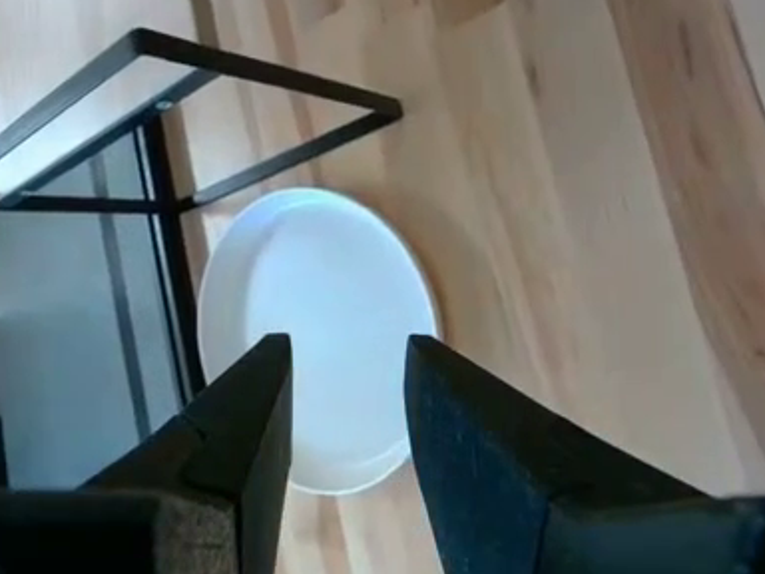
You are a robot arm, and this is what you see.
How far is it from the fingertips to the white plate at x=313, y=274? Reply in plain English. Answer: The Euclidean distance from the gripper fingertips to the white plate at x=313, y=274 is 12.0 inches.
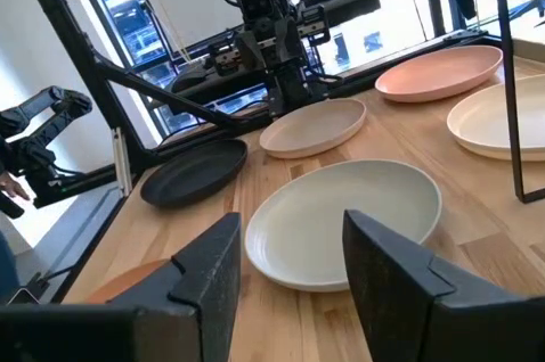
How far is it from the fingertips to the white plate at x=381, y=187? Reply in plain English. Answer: The Euclidean distance from the gripper fingertips to the white plate at x=381, y=187 is 13.4 inches.
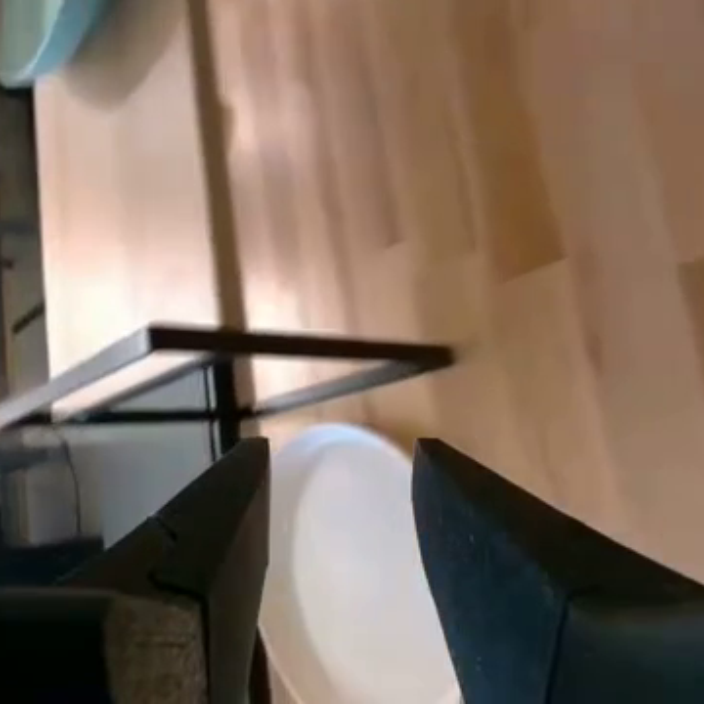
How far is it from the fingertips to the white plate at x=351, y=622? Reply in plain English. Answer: The Euclidean distance from the gripper fingertips to the white plate at x=351, y=622 is 12.9 inches.
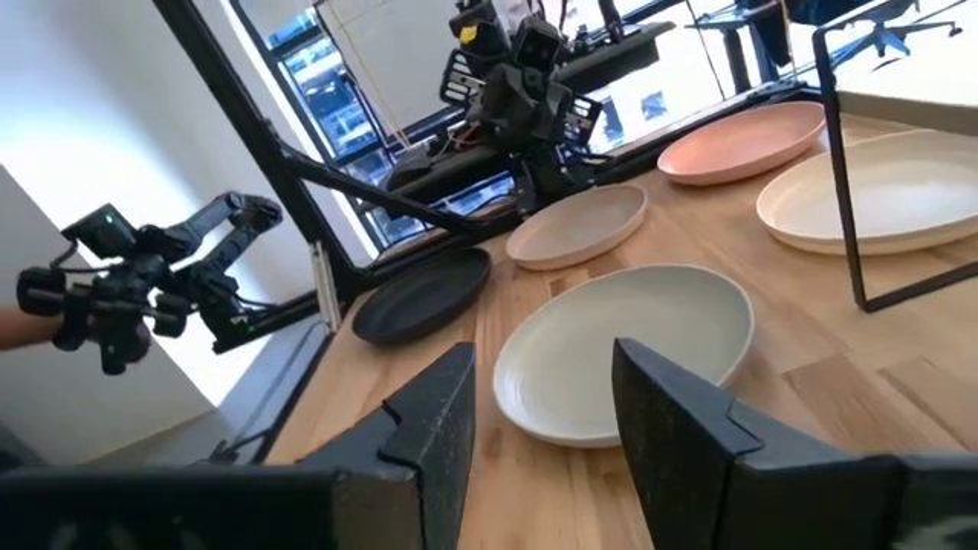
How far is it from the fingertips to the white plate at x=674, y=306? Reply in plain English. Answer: The Euclidean distance from the gripper fingertips to the white plate at x=674, y=306 is 13.4 inches.
